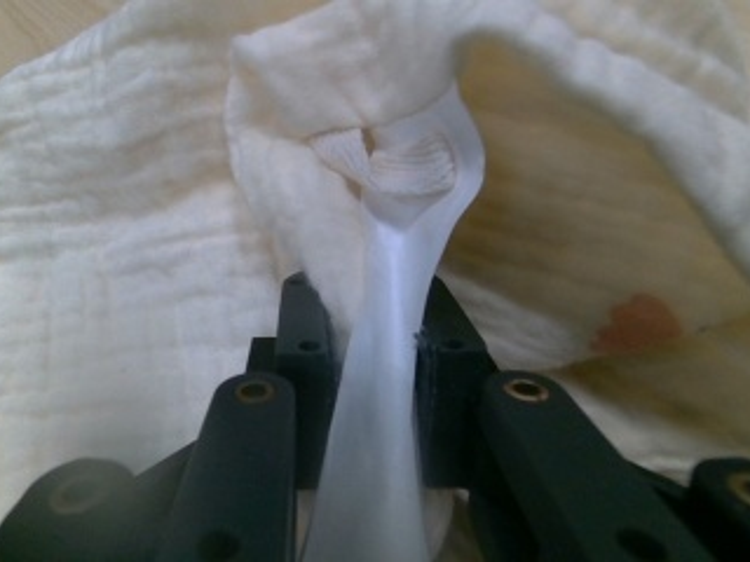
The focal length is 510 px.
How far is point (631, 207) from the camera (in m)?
0.094
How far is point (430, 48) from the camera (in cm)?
10.8
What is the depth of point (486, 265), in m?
0.103
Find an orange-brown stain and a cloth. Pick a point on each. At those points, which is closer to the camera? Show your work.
Orange-brown stain: pixel (638, 321), depth ≈ 9.2 cm
Cloth: pixel (87, 270), depth ≈ 11.8 cm
Comparison: 9.2 < 11.8
Closer to the camera: orange-brown stain
